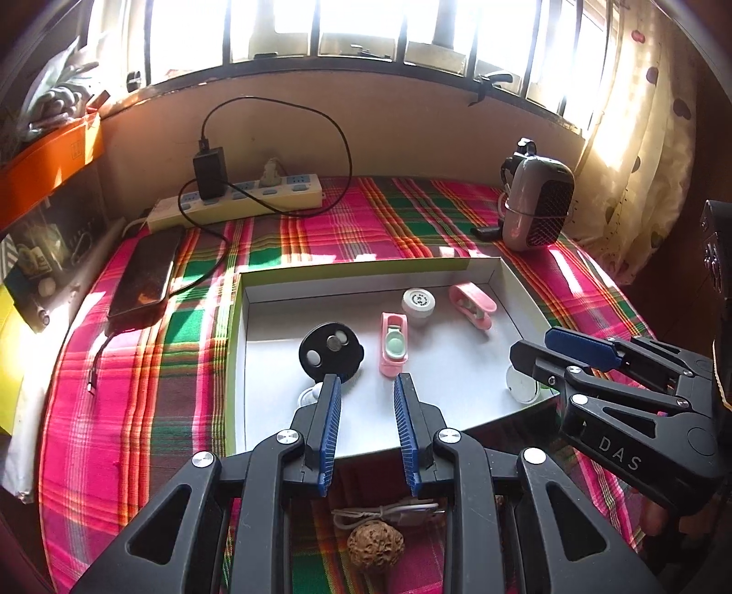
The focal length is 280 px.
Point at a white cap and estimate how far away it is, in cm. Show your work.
Position in the image: (417, 302)
Edges: (402, 301), (435, 304)
Size in pixels = √((435 - 402)² + (304 - 301)²) = 33 px
Physical size ≈ 2.7 cm
Depth = focal length · physical size / size in pixels = 280 · 2.7 / 33 = 22.9 cm
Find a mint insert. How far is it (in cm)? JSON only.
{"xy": [394, 345], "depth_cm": 18.8}
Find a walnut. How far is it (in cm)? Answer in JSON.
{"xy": [375, 544], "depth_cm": 10.0}
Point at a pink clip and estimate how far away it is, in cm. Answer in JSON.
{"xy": [472, 305], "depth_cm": 22.8}
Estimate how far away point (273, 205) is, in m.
0.337
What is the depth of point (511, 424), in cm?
17.3
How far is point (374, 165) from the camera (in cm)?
45.5
